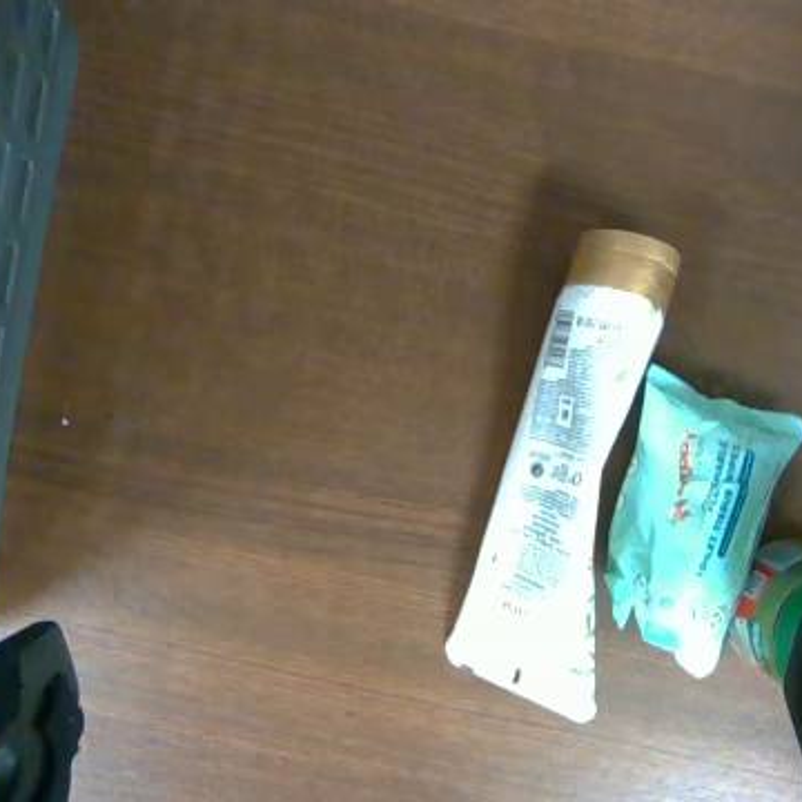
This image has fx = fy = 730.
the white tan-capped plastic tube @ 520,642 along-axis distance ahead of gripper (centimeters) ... 17.4
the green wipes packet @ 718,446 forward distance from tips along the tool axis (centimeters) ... 20.9
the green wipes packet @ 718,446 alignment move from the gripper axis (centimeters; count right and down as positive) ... [12.5, 8.6]
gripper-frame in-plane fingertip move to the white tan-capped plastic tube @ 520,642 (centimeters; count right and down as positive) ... [3.8, 16.8]
